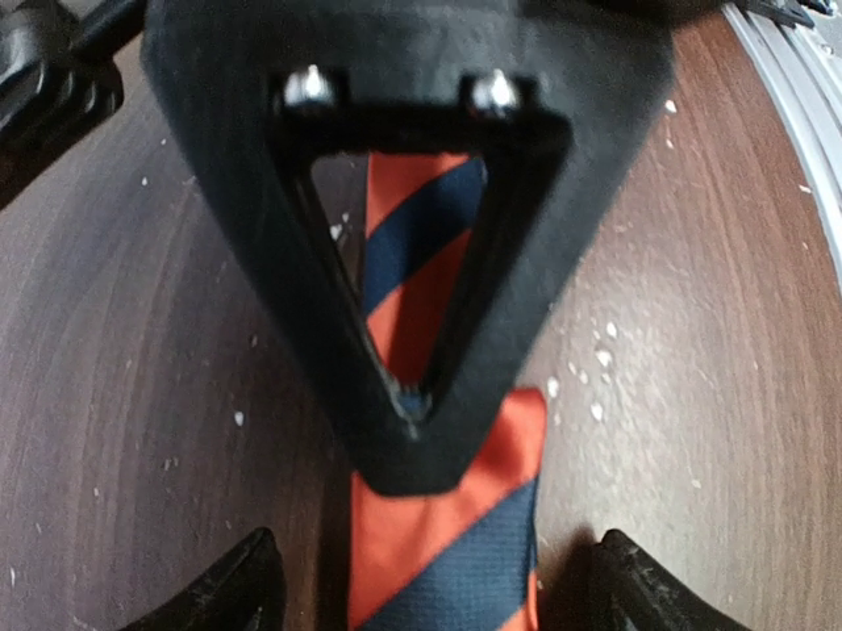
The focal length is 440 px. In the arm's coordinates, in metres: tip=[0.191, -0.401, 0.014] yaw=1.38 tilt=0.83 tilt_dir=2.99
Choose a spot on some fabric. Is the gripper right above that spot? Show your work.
Fabric: at (440, 561)
Where the gripper would land: (437, 558)
Gap right in the picture ≈ 0.002 m
Gap up in the picture ≈ 0.001 m
Picture right, in the arm's axes = (cos(yaw), sin(yaw)) = (cos(1.38), sin(1.38)) = (0.190, 0.982)
Picture up, in the arm's axes = (-sin(yaw), cos(yaw)) = (-0.982, 0.190)
Move = gap right * picture right + gap up * picture up = 0.002 * (0.190, 0.982) + 0.001 * (-0.982, 0.190) = (-0.001, 0.002) m
Target = tip + move = (0.191, -0.401) + (-0.001, 0.002) = (0.190, -0.399) m
Distance to move = sqrt((-0.001)^2 + 0.002^2) = 0.002 m
Lined up (within 0.02 m)? 0.002 < 0.02, so yes
